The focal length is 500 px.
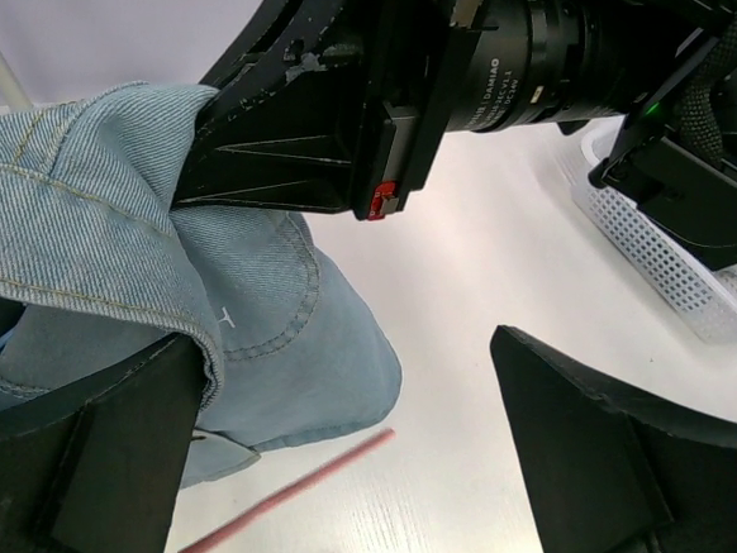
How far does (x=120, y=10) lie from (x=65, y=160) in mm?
558

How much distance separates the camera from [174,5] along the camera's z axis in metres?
0.580

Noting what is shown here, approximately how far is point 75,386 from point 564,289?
641 millimetres

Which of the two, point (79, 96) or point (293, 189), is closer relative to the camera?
point (293, 189)

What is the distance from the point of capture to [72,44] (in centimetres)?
59.0

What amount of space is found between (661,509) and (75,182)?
0.149m

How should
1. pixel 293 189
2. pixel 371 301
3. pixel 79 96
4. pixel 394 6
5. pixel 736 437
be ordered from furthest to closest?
pixel 79 96, pixel 371 301, pixel 293 189, pixel 394 6, pixel 736 437

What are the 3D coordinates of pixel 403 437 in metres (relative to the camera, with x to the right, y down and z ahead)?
(0.037, 0.173, 0.531)

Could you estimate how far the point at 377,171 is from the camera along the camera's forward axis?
0.173 m

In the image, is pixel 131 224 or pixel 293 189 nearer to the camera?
pixel 131 224

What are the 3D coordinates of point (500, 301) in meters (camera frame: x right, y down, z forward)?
(0.168, 0.032, 0.628)

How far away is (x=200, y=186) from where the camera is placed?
0.178 m

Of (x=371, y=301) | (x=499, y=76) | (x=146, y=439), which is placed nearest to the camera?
(x=146, y=439)

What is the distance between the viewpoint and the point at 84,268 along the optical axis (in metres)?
0.125

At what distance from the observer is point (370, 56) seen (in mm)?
145

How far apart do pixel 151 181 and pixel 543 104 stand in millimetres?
142

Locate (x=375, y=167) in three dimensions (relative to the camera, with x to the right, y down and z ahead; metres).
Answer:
(0.002, -0.038, 0.171)

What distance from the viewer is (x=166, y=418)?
11.2 centimetres

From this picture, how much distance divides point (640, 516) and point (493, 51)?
0.462ft

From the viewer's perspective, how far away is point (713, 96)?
0.178 meters

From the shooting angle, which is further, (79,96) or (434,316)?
(79,96)

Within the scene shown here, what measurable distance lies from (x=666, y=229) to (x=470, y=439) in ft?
1.289

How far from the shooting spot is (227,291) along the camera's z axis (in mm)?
192
